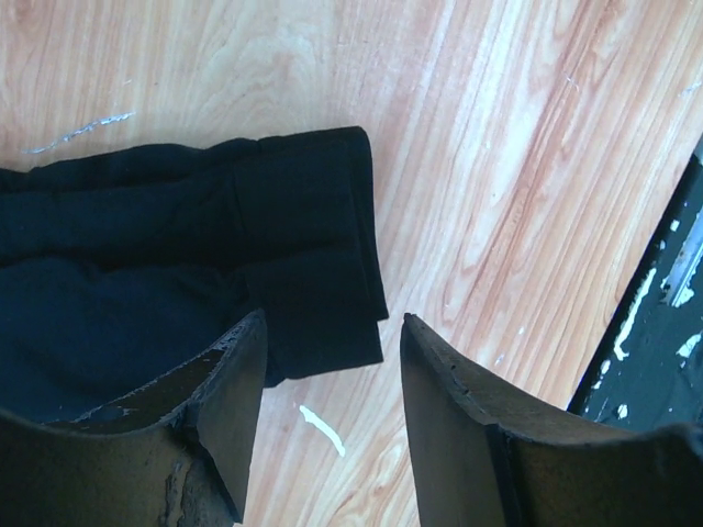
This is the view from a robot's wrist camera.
Operator: Where's the underwear at pixel column 116, row 253 relative to the claw, left or right?
Robot: The answer is left.
Operator: Along the line the hand is pointing, how far ahead of the fingertips does the underwear at pixel column 116, row 253 lie?
Robot: 0.027 m from the fingertips.
